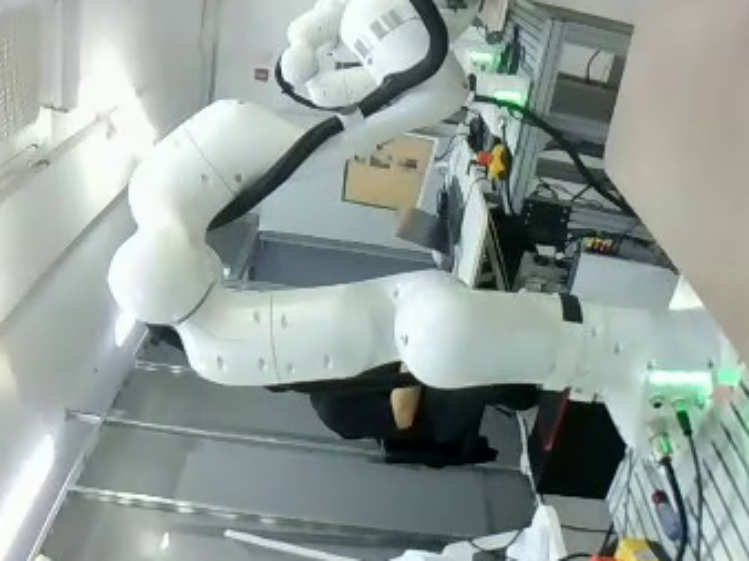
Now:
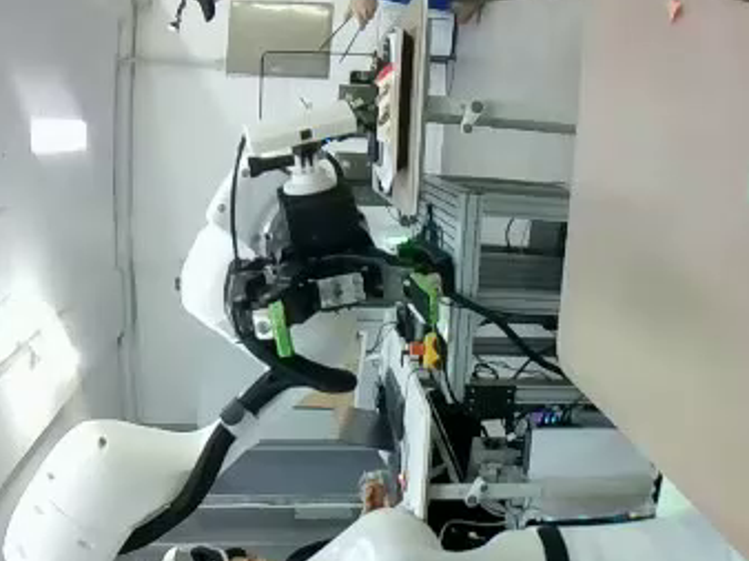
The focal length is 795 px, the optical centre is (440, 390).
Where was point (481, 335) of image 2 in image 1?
[547, 158]
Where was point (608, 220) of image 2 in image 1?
[660, 48]
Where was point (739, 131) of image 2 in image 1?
out of view
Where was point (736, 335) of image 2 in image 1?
[737, 145]
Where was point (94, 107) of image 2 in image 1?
out of view
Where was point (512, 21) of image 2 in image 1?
out of view
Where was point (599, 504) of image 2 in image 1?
hidden
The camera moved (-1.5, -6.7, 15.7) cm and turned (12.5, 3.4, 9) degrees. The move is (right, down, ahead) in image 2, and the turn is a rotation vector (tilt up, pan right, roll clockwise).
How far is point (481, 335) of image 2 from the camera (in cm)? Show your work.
Match in image 1: (547, 158)
Lens distortion: too large to triangulate
Depth by eye ≈ 247.0 cm
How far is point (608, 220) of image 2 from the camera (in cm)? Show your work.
Match in image 1: (660, 48)
Lens distortion: too large to triangulate
Depth by eye ≈ 77.3 cm
